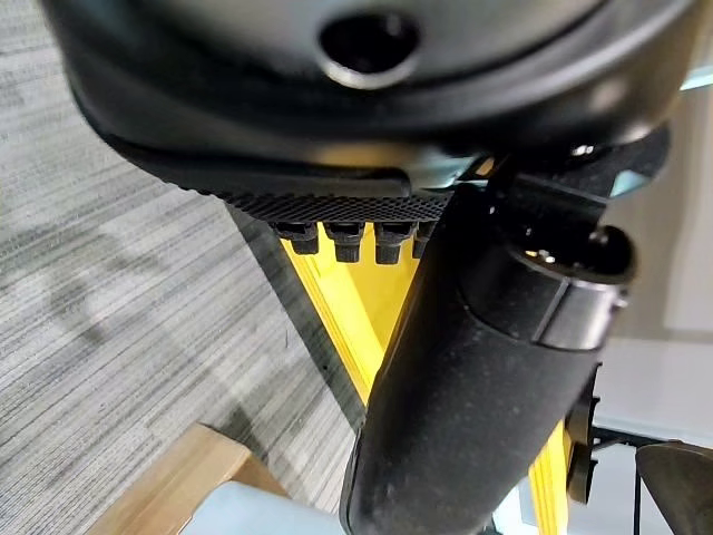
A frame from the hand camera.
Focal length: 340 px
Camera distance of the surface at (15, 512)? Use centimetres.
Around 46.4 cm
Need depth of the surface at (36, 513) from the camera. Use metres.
Around 0.485 m
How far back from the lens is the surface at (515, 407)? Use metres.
Around 0.068 m
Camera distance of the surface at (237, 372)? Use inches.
Around 29.4 in
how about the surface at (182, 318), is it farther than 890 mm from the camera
No
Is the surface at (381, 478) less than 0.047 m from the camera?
No
